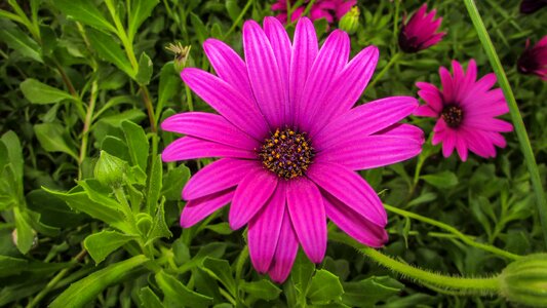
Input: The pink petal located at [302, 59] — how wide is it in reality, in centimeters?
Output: 0.6 centimeters
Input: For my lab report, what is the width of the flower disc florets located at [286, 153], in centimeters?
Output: 1.4 centimeters
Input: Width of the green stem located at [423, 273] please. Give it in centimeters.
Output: 0.3 centimeters
